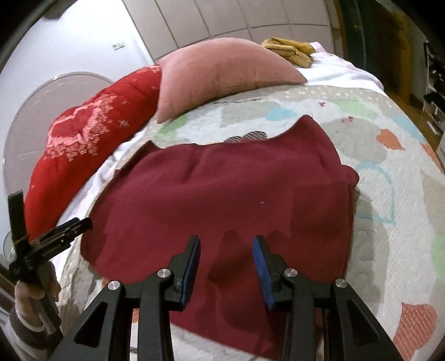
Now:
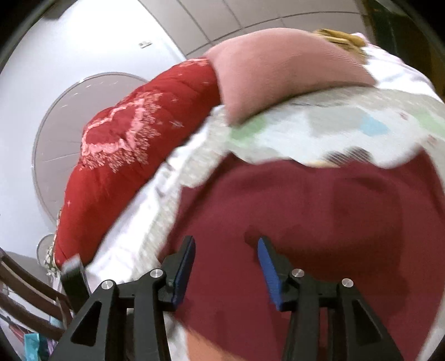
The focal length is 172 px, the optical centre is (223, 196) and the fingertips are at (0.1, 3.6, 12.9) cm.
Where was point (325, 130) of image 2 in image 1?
[233, 121]
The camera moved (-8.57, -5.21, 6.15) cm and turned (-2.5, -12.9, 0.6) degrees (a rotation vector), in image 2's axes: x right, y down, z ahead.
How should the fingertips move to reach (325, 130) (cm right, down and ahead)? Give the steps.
Match in image 1: (233, 121)
Lens distortion: too large to triangulate
Depth by eye ≈ 23.7 cm
Right of the camera ≈ 17.2 cm
Down from the camera ≈ -11.2 cm
From the fingertips = (right, down, depth) - fingertips = (17.2, -11.2, 23.7) - (0.1, 3.6, 12.9) = (17.1, -14.8, 10.8) cm
Between the fingers? no
